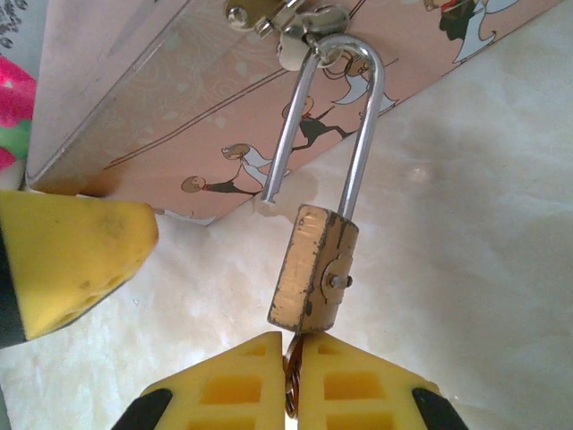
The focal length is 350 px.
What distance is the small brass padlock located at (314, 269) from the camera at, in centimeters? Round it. It's 8 cm away.
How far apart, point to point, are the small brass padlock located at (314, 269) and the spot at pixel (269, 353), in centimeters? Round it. Approximately 2 cm.
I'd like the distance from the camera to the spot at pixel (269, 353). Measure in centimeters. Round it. 8 cm, roughly.
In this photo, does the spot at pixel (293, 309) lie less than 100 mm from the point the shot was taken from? yes
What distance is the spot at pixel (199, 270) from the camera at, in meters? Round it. Maybe 0.19 m.
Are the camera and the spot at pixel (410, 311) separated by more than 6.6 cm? yes
